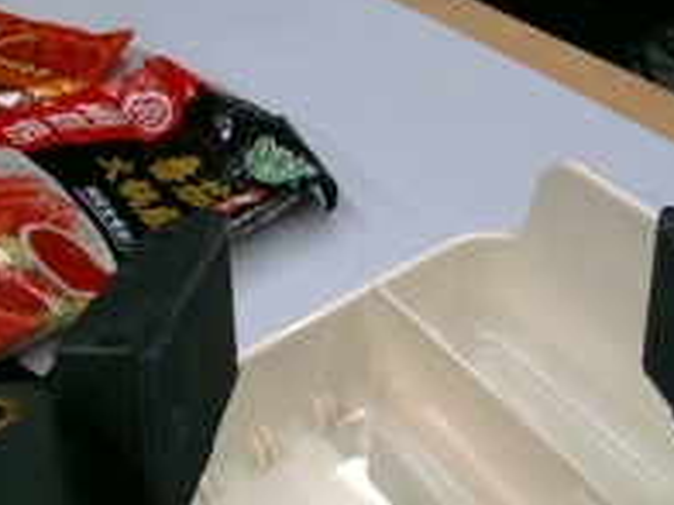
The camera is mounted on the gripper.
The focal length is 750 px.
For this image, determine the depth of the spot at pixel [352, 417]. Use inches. 10.8
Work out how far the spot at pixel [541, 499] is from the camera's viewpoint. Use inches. 8.5
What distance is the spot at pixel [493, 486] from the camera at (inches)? 9.3
